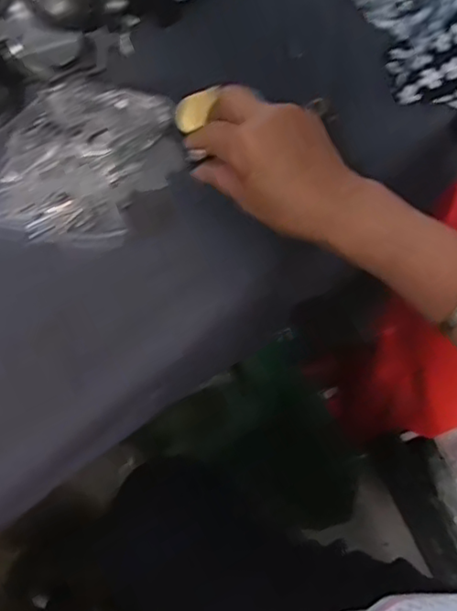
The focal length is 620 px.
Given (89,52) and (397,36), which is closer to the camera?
(89,52)

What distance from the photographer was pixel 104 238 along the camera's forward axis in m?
0.423

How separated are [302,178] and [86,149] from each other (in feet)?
0.538

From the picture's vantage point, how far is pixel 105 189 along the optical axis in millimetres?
438

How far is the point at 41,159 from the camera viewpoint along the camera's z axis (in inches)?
17.47

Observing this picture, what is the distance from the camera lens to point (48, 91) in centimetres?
48.2

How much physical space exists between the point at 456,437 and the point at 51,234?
565 mm

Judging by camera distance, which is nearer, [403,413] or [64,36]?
[64,36]

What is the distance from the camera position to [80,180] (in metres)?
0.440

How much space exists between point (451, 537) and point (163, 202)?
53.0 cm

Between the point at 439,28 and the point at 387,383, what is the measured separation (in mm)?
489

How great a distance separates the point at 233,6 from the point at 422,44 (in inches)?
6.91

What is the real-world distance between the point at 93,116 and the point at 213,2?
19.8cm

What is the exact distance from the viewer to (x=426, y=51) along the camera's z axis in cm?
49.8

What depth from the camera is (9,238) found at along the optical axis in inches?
16.68

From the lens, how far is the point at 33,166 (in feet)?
1.450

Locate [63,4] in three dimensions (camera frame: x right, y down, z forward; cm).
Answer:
(-12.2, -22.2, 45.5)

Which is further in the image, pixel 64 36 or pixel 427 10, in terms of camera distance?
pixel 427 10

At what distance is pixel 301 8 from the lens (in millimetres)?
556

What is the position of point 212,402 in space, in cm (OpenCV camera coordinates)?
(-1.8, 10.7, 68.4)

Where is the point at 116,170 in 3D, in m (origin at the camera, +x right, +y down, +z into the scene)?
(-0.081, -0.097, 0.445)

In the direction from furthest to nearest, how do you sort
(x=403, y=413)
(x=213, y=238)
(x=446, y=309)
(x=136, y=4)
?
(x=403, y=413) → (x=136, y=4) → (x=213, y=238) → (x=446, y=309)

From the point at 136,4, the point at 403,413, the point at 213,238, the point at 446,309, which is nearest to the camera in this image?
the point at 446,309
